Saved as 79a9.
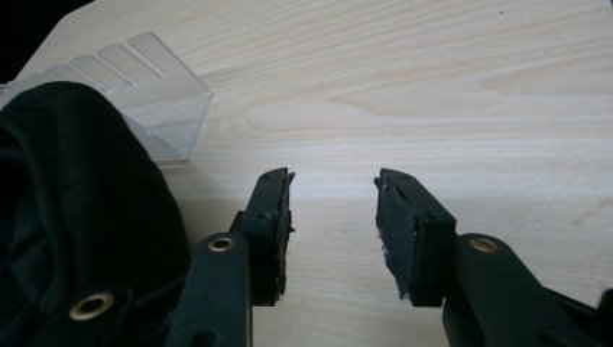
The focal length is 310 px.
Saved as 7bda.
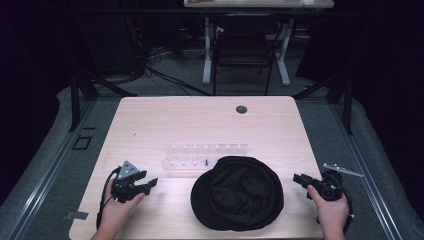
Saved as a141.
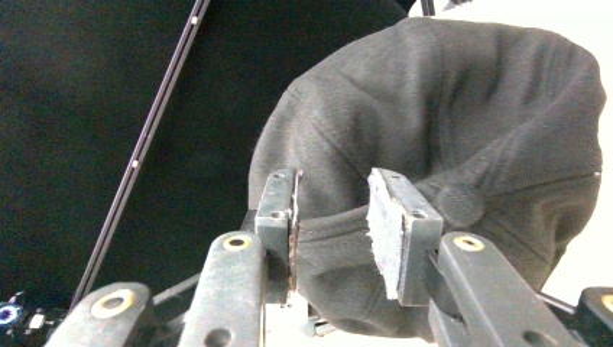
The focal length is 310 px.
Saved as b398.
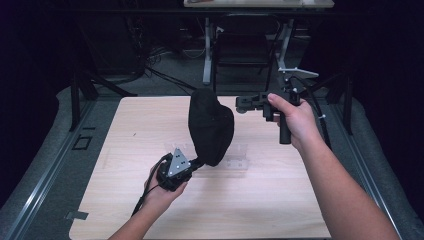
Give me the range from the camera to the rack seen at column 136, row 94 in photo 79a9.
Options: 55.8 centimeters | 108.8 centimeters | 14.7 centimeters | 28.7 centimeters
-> 28.7 centimeters
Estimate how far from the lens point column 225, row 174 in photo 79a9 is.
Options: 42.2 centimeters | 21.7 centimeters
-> 21.7 centimeters
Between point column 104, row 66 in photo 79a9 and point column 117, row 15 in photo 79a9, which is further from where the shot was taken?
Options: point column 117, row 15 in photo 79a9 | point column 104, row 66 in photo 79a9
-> point column 117, row 15 in photo 79a9
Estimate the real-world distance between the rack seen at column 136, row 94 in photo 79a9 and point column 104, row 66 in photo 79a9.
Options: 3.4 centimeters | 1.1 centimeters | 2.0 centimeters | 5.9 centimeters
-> 3.4 centimeters
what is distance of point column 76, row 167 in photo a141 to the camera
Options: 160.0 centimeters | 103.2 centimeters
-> 103.2 centimeters
